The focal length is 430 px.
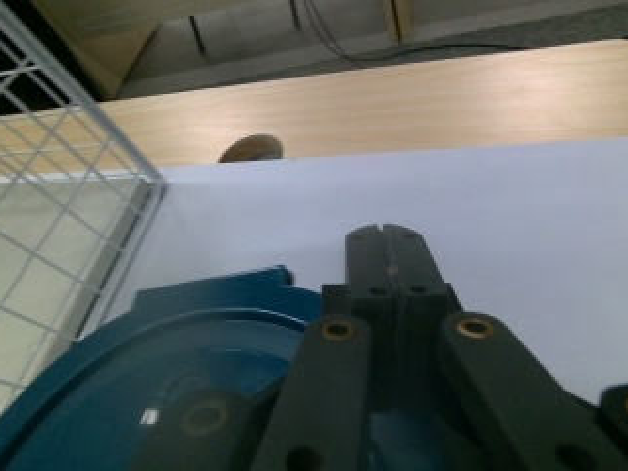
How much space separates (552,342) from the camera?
150 mm

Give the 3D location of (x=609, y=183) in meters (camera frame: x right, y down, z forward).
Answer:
(0.129, -0.023, 0.177)

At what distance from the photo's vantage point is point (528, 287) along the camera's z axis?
6.46 inches

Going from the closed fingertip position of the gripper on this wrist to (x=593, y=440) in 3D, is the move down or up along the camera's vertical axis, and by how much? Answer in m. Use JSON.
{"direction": "down", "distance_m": 0.017}

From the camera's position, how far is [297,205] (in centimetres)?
22.8

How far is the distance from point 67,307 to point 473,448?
215 millimetres

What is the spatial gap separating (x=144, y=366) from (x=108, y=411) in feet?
0.037

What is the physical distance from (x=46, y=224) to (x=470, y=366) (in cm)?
27.3

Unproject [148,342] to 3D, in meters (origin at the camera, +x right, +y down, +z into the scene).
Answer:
(-0.040, 0.026, 0.105)

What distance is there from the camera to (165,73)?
1.798 meters

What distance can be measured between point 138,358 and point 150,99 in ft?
1.072

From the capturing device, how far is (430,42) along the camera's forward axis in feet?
4.622

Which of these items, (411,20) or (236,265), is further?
(411,20)

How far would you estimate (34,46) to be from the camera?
195 mm

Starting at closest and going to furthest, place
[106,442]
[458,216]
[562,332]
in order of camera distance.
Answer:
[106,442] → [562,332] → [458,216]

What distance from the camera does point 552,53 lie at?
26.2 centimetres

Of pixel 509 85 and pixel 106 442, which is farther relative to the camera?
pixel 509 85

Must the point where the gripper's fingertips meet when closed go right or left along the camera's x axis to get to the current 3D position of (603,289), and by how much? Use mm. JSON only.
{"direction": "right", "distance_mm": 94}

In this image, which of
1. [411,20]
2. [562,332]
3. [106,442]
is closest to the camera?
[106,442]

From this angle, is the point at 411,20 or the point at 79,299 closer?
the point at 79,299

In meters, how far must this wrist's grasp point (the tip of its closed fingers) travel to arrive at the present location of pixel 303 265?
0.096

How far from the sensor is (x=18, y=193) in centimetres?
29.1

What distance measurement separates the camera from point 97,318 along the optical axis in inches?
8.83

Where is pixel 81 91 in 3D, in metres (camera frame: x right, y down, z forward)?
(-0.113, -0.070, 0.215)

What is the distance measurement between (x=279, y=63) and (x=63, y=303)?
1516mm

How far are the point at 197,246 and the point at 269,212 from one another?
4.3cm

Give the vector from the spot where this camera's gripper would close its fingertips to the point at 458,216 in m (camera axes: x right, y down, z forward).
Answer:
(0.050, -0.015, 0.080)
